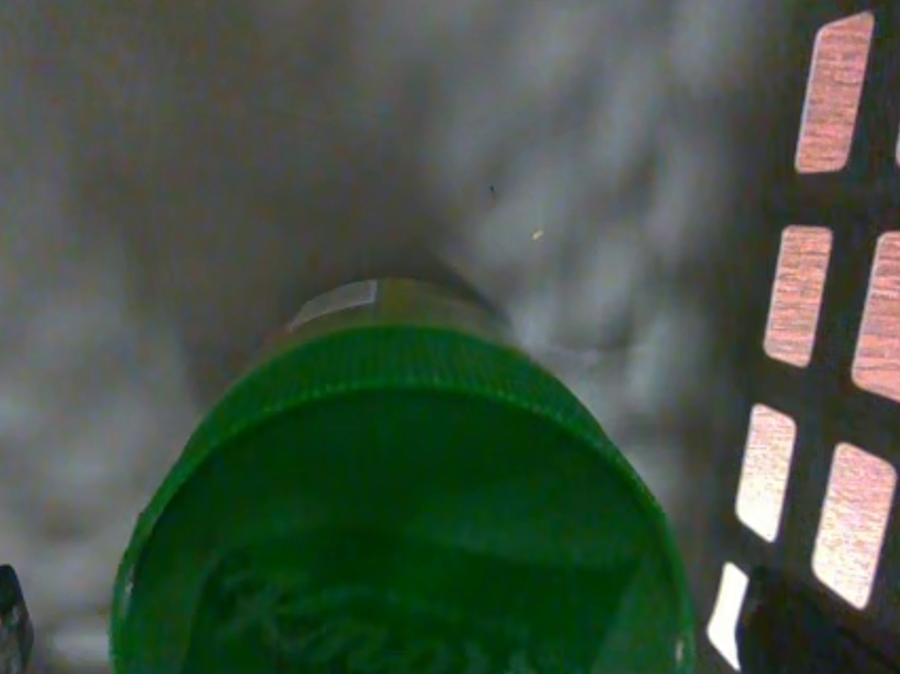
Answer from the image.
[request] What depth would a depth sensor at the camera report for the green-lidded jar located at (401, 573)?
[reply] 79 mm
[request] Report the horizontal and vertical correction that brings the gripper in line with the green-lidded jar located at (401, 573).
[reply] right by 2 mm, up by 15 mm
